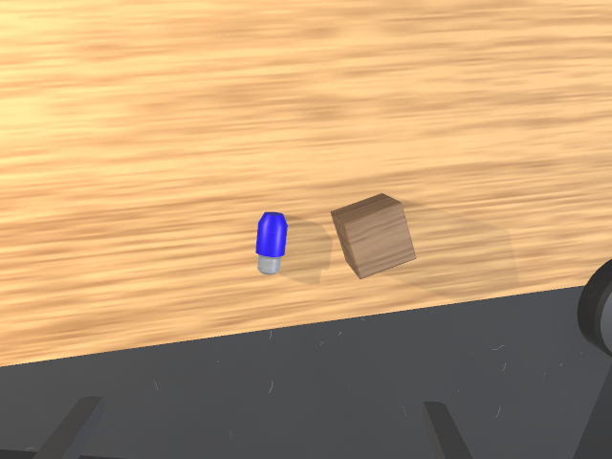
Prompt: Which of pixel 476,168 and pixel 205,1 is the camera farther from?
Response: Pixel 476,168.

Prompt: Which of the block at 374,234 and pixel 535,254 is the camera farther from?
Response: Pixel 535,254.

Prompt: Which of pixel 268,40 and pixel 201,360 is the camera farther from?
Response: Pixel 201,360.

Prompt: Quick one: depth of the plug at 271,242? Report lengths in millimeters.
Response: About 275 millimeters.

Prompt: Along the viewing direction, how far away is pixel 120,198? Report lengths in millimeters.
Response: About 274 millimeters.

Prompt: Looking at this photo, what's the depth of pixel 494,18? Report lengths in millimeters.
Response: About 282 millimeters.

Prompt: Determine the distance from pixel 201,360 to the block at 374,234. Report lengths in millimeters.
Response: About 157 millimeters.

